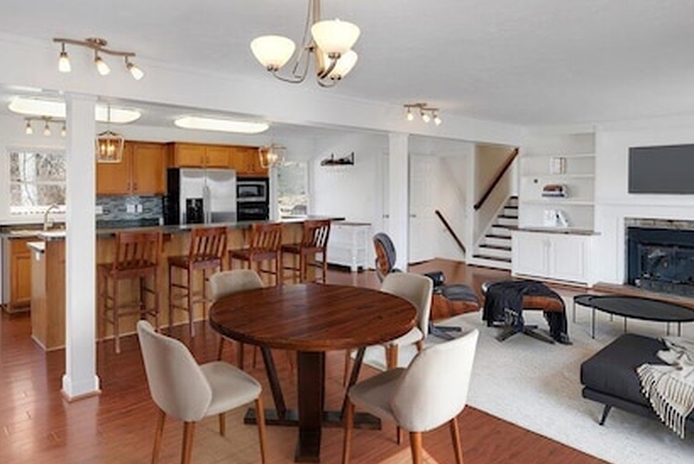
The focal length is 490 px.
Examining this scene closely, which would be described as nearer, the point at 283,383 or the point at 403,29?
the point at 403,29

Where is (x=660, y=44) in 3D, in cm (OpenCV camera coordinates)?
(216, -130, 343)

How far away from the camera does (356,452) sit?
277cm

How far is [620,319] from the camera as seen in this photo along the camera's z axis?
18.2 ft

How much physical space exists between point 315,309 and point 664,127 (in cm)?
618

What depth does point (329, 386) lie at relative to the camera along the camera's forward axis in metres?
3.60

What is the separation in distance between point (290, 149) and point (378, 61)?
5638mm

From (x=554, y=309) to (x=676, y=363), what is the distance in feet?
5.44

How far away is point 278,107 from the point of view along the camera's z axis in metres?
4.38

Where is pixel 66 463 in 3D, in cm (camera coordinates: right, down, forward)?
(-148, 120, 255)

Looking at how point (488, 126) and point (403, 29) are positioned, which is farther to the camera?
point (488, 126)

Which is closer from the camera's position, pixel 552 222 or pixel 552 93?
pixel 552 93

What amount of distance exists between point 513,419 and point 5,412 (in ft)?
10.6

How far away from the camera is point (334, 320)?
2.58 meters

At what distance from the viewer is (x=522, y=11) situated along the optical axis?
8.99 feet

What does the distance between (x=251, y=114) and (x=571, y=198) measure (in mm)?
5580

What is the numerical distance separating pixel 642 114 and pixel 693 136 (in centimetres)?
75

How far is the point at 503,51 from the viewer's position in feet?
11.7

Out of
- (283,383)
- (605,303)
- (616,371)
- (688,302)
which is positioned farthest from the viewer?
(688,302)

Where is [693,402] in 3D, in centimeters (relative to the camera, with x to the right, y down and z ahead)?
(176, 86, 269)

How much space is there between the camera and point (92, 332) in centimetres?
340

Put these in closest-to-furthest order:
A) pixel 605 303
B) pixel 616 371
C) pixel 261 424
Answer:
pixel 261 424 → pixel 616 371 → pixel 605 303

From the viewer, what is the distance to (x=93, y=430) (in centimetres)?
289
